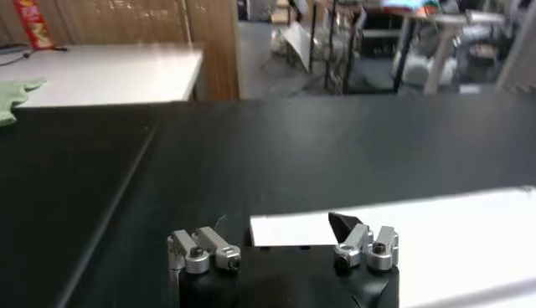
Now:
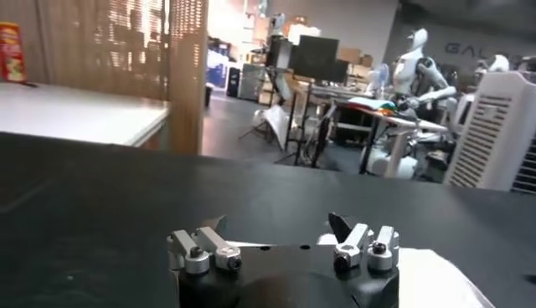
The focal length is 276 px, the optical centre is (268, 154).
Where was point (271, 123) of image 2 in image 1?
[293, 44]
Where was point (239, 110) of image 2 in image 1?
[252, 34]
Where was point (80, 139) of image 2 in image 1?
[139, 101]
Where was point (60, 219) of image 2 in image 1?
[170, 186]
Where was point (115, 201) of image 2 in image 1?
[208, 161]
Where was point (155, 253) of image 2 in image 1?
[269, 206]
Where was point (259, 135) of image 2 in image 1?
[280, 59]
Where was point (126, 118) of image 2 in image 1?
[167, 69]
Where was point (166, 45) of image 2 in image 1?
out of view
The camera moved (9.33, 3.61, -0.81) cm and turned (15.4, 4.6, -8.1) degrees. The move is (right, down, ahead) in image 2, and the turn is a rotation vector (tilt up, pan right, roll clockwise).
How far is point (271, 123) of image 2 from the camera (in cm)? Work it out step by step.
In image 1: (293, 44)
Lens distortion: small
With the camera's turn undone = (293, 44) rotated by (-15.4, -4.6, 8.1) degrees = (279, 126)
Disparity in x = 279 − 271 = 8 px, too small to triangulate
Depth by eye ≈ 332.7 cm
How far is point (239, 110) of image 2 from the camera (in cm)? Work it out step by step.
In image 1: (252, 34)
Lens distortion: small
With the camera's turn undone = (252, 34) rotated by (-15.4, -4.6, 8.1) degrees = (243, 112)
Disparity in x = 243 − 239 = 4 px, too small to triangulate
Depth by eye ≈ 518.3 cm
